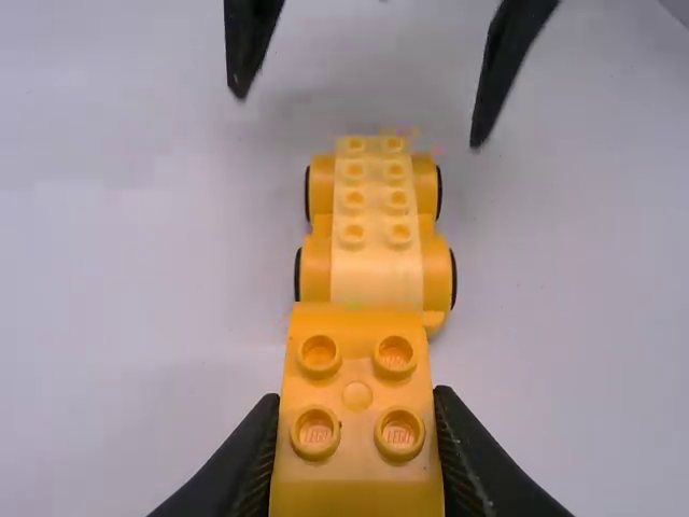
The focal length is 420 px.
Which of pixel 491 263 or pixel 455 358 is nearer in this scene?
pixel 455 358

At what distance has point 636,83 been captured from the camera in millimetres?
274

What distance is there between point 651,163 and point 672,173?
0.037 feet

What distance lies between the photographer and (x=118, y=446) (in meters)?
0.147

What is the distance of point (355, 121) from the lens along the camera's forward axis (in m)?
0.252

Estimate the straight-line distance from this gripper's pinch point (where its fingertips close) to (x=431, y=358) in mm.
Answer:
77

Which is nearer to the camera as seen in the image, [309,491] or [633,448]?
[309,491]

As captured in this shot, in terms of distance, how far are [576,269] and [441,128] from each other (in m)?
0.112

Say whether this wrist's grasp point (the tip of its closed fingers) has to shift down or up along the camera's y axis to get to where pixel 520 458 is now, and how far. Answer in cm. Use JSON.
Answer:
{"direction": "down", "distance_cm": 3.3}

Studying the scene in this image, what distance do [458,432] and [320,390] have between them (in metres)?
0.029

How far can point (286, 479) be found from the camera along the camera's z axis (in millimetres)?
78

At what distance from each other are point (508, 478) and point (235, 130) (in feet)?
0.776

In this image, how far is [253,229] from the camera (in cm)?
20.4

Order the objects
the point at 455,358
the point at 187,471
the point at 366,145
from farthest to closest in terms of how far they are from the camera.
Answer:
the point at 366,145, the point at 455,358, the point at 187,471

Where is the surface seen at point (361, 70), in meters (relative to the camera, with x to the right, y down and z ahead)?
(0.005, -0.130, 0.284)

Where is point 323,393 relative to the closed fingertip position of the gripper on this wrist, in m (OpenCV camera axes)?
(-0.007, -0.007, -0.008)

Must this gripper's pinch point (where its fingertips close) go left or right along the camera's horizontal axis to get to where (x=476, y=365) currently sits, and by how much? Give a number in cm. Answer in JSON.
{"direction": "right", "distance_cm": 4.7}

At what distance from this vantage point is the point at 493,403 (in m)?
0.156

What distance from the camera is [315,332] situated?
3.63 inches

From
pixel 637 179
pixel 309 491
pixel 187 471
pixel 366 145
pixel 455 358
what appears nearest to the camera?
pixel 309 491

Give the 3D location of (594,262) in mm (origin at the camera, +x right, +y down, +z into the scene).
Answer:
(111, 0, 192)

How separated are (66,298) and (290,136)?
141 mm

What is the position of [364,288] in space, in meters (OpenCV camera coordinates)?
(0.004, 0.009, 0.145)

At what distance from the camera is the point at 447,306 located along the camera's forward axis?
15.4 centimetres

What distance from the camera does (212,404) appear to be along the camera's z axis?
0.511ft

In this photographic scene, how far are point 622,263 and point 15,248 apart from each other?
0.285 metres
